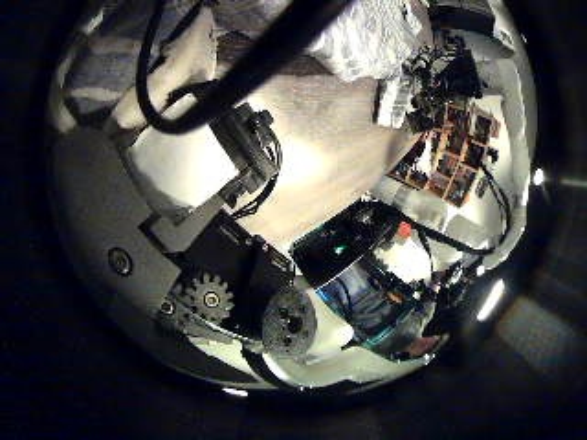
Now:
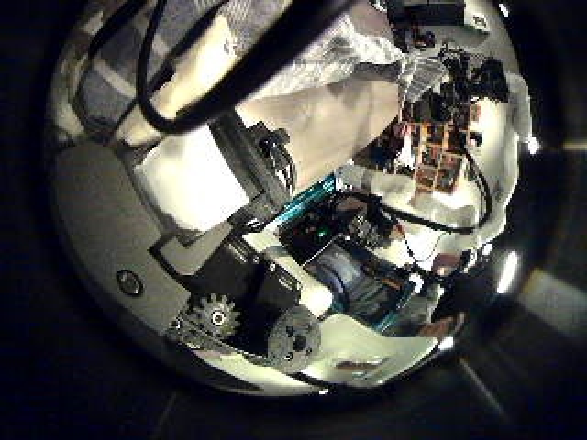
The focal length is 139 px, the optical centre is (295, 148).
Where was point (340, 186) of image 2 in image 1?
[365, 198]
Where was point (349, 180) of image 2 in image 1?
[376, 193]
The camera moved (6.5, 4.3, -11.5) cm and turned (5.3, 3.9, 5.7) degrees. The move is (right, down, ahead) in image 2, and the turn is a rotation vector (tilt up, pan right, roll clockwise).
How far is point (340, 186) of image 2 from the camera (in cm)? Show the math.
Same point in image 1: (365, 198)
Lens distortion: too large to triangulate
Estimated depth ≈ 62.1 cm
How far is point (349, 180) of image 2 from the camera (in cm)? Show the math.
Same point in image 1: (376, 193)
Lens distortion: too large to triangulate
Estimated depth ≈ 55.8 cm
